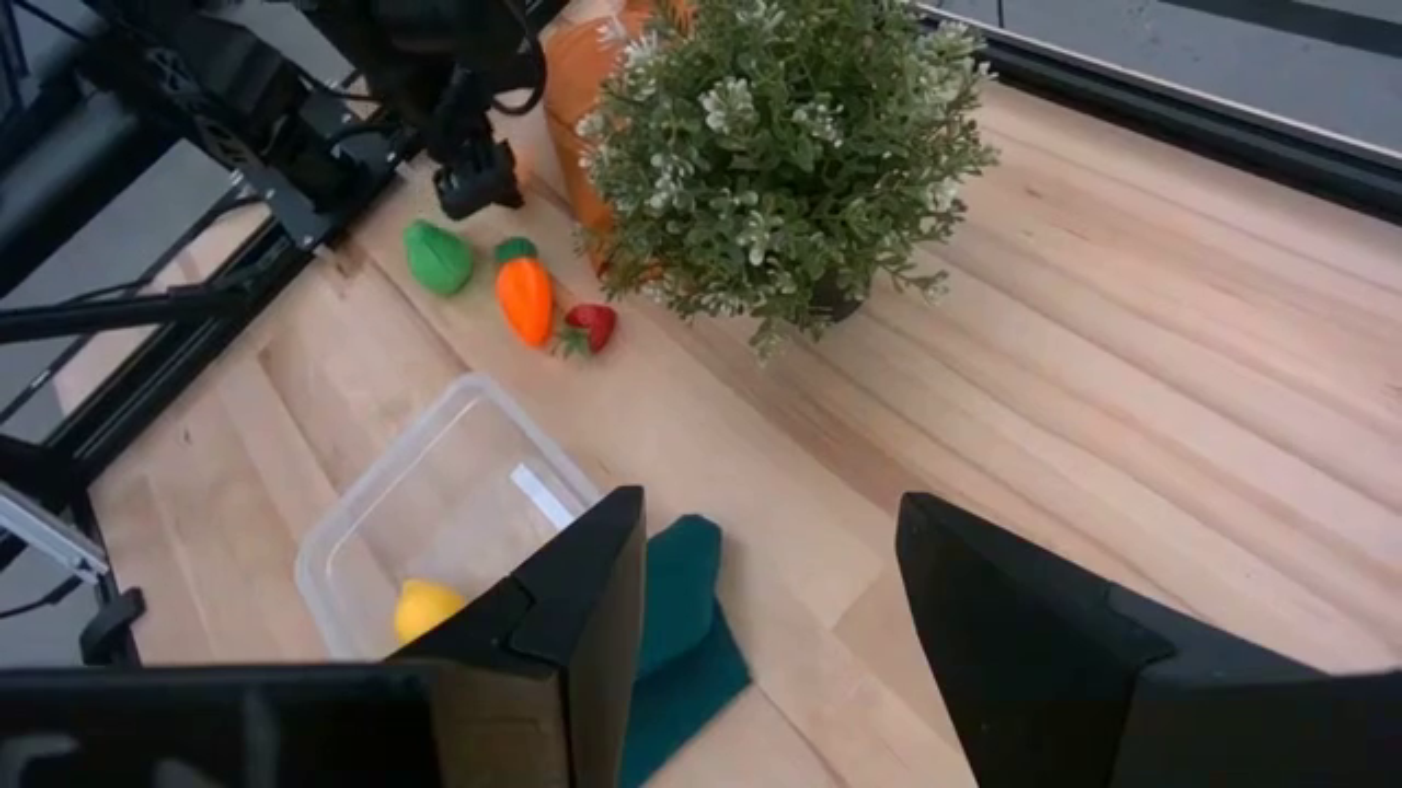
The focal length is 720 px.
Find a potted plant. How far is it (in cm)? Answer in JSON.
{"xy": [780, 132], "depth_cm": 28.4}
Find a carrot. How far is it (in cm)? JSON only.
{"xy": [522, 281], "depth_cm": 50.9}
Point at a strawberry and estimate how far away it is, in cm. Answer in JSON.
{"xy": [592, 318], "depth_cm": 49.0}
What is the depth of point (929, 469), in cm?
38.6
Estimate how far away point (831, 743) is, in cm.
34.8
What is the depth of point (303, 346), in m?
0.62
